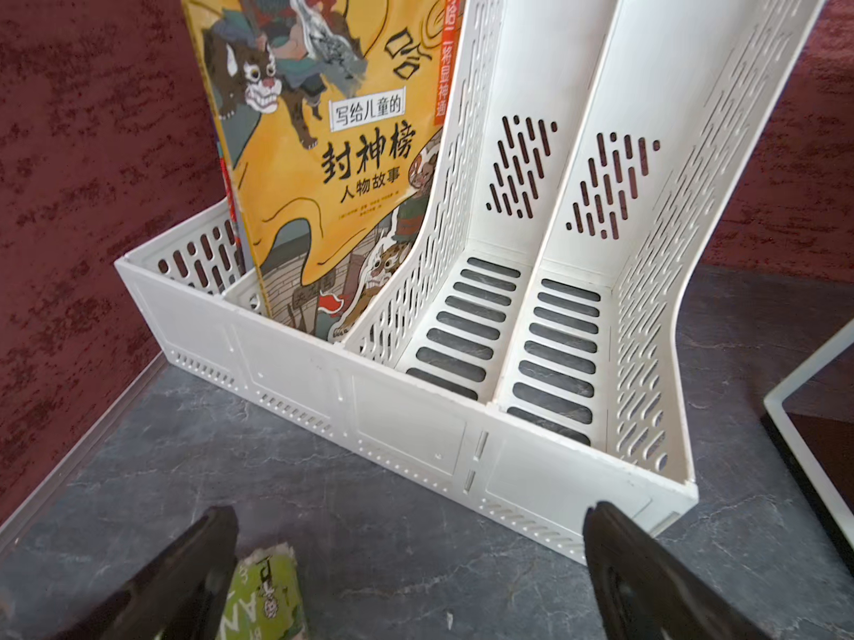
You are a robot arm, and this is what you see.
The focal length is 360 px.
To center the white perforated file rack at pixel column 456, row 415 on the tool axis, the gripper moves 0.8 inches right and 1.0 inches down.
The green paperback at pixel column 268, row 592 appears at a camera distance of 6.3 inches.
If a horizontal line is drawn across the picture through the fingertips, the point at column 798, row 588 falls below it.
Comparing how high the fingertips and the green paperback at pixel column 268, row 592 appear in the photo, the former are higher.
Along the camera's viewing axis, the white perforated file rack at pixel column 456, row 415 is 6.6 inches out.
